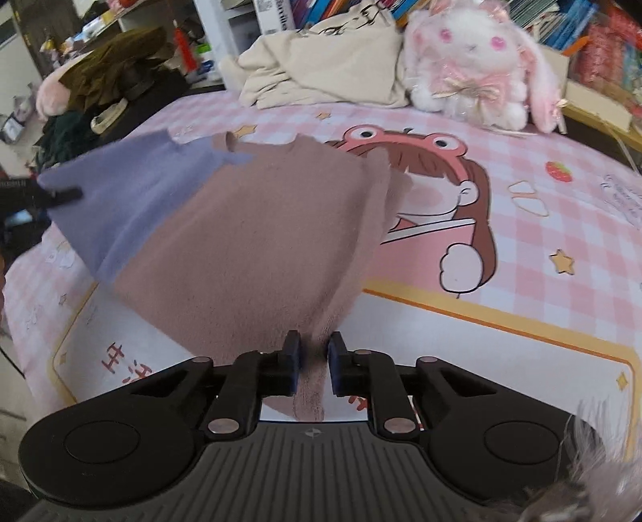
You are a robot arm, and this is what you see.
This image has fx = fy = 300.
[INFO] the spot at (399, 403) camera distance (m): 0.065
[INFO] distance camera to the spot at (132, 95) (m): 0.515
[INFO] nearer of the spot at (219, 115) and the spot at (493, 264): spot at (493, 264)
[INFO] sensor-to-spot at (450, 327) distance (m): 0.174
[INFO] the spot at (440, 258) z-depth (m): 0.205
